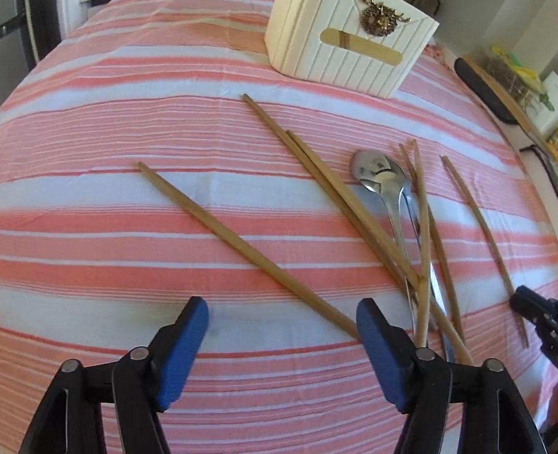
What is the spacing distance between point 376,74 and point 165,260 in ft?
0.915

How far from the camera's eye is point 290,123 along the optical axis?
20.2 centimetres

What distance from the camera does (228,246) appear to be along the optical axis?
140 mm

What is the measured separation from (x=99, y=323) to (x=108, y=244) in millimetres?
44

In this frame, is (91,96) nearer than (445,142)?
Yes

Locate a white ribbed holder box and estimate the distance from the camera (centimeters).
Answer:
[346,36], 19.8 centimeters

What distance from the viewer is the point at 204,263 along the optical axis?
13.2cm

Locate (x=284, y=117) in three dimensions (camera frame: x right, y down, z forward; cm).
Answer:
(0.4, -9.1, 20.3)

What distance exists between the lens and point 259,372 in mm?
112

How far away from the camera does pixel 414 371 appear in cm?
6.5

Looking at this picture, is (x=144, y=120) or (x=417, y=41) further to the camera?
(x=417, y=41)

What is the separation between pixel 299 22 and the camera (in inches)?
7.42

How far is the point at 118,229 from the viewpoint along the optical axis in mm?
128

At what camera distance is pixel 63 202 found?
124 millimetres

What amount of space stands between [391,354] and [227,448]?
90 millimetres

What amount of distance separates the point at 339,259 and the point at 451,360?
0.113 meters

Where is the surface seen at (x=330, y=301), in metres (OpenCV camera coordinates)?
(0.029, 0.041, 0.139)

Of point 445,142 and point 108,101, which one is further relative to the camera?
point 445,142
